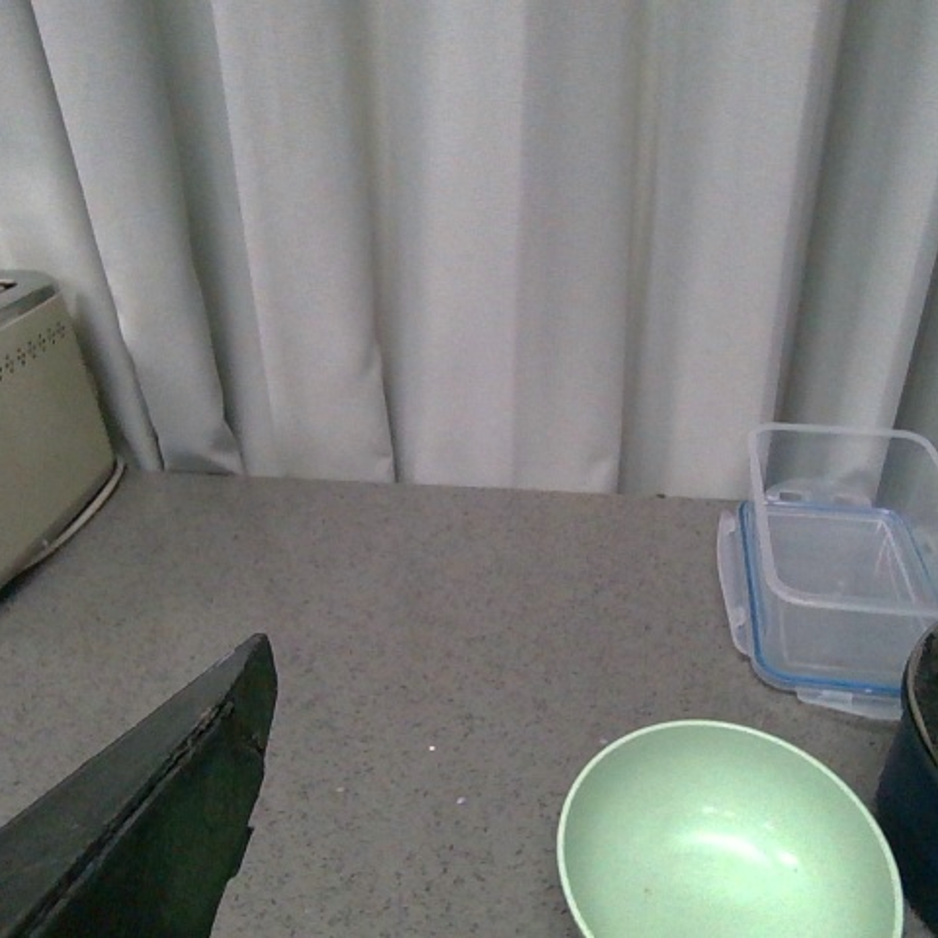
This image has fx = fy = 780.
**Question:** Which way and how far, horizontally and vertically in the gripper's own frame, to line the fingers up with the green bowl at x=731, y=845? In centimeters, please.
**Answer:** Right by 9.2cm, then down by 25.7cm.

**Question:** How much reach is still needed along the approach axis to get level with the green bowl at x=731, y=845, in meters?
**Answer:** 0.151m.

